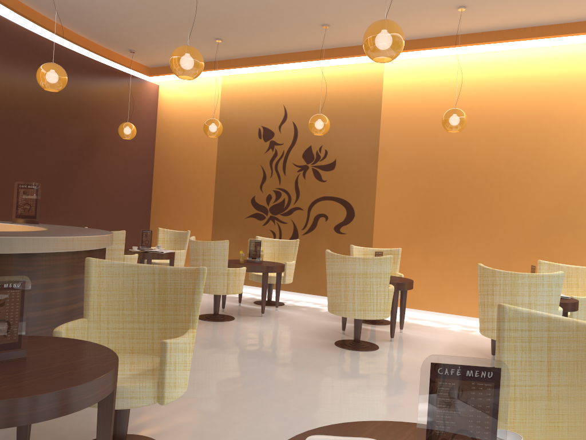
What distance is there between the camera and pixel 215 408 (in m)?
3.45

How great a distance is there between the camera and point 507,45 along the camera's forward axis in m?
6.93

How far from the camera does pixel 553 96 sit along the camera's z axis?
6.81 meters

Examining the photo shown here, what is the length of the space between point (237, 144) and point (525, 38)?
487 centimetres

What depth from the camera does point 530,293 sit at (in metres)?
4.39

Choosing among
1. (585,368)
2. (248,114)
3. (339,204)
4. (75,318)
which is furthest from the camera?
(248,114)

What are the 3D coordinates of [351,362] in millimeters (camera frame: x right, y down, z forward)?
(549, 1349, 4796)

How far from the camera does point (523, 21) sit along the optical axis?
6409 mm

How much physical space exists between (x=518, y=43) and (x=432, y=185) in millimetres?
2207

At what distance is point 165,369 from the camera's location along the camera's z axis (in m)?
2.49

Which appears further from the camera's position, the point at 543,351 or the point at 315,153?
the point at 315,153

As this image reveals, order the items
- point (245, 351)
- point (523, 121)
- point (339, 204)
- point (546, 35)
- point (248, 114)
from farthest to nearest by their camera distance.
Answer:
point (248, 114) → point (339, 204) → point (523, 121) → point (546, 35) → point (245, 351)

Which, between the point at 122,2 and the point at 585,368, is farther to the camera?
the point at 122,2

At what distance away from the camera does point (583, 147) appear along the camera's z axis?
6625mm

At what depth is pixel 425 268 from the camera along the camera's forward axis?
7.53 m

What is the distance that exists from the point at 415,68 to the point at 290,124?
223cm

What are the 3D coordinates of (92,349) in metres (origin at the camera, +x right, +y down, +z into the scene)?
(-0.89, 0.57, 2.25)

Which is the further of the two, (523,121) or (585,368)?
(523,121)

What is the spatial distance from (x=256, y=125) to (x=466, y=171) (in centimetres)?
368

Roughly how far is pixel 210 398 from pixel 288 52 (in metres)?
6.07

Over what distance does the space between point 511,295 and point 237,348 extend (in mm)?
2616

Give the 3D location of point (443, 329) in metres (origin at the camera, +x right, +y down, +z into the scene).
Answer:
(1.99, 1.44, 6.68)

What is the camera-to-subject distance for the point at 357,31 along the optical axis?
7.10m
